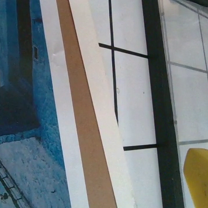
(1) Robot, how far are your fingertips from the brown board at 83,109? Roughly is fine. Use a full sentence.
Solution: Measured from the fingertips, the brown board at 83,109 is 11 cm away.
